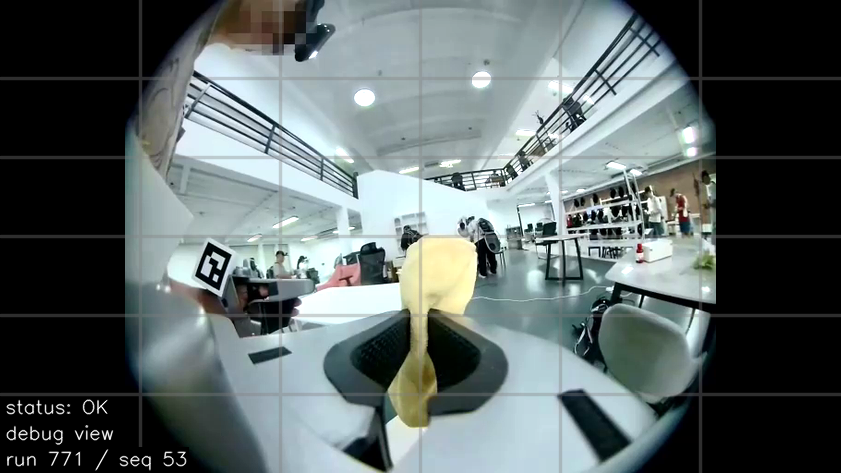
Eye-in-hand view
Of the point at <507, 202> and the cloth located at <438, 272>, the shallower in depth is the cloth located at <438, 272>.
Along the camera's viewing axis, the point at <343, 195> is 3.39 m out.
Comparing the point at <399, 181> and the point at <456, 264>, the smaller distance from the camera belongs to the point at <456, 264>.
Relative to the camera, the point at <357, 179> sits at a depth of 4.05 m.
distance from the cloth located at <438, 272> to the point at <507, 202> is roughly 7.10 m
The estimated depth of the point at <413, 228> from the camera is 4.02 m.
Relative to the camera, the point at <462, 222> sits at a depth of 4.11 m.
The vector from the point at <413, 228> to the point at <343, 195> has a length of 2.17 m.
